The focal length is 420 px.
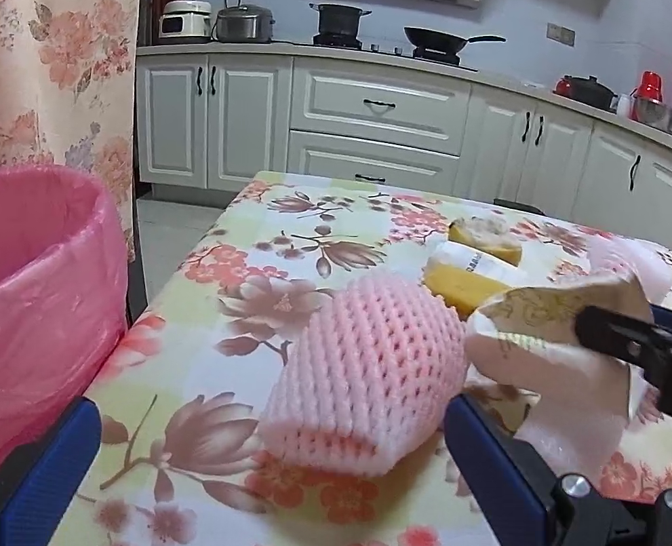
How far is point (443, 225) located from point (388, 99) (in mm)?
1337

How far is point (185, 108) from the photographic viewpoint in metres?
1.702

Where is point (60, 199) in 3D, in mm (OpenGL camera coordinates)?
(-200, 56, -255)

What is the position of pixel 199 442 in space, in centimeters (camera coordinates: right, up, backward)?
(-6.1, -7.8, -17.3)

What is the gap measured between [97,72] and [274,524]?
0.603 meters

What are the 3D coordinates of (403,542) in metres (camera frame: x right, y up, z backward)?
(0.032, -0.108, -0.144)

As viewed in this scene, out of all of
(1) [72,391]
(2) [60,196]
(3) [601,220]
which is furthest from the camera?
(3) [601,220]

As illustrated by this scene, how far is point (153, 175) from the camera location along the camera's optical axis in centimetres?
188.8

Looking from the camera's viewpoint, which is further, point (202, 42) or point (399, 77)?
point (202, 42)

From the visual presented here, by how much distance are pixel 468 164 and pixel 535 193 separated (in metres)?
0.335

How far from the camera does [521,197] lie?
1.698 m

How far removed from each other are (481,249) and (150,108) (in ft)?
6.032

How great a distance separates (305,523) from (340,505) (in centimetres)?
1.7

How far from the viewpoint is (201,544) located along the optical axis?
0.130 metres

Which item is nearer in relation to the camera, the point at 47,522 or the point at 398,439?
the point at 47,522

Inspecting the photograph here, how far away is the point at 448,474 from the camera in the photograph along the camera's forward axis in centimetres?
17.5

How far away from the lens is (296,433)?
144 millimetres

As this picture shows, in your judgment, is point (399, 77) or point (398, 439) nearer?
point (398, 439)

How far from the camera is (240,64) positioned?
5.216ft

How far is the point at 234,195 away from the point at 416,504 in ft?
6.136

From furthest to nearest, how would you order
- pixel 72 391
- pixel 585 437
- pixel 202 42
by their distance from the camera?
pixel 202 42 > pixel 72 391 > pixel 585 437

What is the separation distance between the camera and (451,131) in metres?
1.620

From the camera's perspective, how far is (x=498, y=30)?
182.4cm
